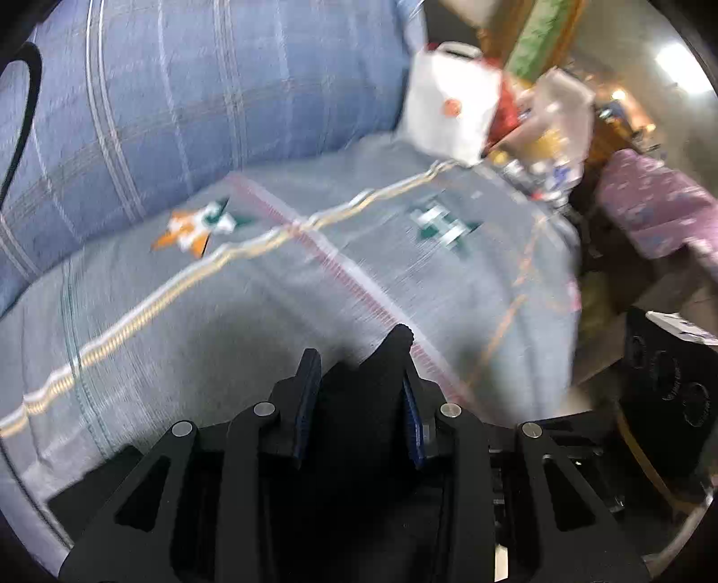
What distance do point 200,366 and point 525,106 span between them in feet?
2.93

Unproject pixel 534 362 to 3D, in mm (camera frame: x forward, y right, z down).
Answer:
(247, 193, 73)

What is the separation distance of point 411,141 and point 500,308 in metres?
0.41

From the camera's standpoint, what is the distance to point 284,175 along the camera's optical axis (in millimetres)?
325

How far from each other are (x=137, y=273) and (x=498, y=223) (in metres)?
0.46

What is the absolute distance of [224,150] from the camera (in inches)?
11.32

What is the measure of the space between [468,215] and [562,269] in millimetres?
235

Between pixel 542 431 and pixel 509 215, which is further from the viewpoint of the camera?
pixel 509 215

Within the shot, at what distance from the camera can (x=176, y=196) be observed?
10.85 inches

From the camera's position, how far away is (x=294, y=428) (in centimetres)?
6.9

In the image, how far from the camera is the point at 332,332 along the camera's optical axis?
198 millimetres

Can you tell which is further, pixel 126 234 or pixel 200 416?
pixel 126 234

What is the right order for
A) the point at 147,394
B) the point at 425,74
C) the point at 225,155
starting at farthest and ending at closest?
the point at 425,74 > the point at 225,155 > the point at 147,394

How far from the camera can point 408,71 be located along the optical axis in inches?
17.55

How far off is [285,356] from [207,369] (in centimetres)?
5.4

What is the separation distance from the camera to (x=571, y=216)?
2.108 feet

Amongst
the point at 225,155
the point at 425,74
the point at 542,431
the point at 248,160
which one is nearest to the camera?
the point at 542,431

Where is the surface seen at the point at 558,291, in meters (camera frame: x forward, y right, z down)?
(0.347, 0.317, -0.005)

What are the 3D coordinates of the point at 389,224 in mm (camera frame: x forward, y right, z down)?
(287, 37, -75)

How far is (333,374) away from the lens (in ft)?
0.55

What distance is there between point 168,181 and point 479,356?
38.3cm

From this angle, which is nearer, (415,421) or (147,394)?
(415,421)

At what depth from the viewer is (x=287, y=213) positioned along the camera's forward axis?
0.873ft
